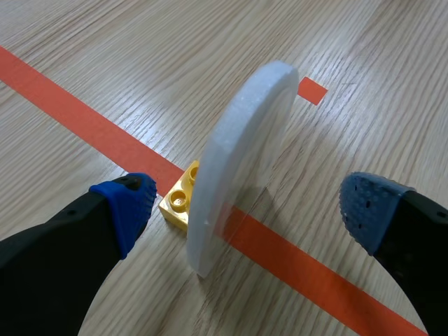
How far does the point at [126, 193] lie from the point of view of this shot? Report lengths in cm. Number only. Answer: 9.3
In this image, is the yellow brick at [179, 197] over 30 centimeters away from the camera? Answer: no
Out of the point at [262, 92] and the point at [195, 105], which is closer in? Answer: point at [262, 92]
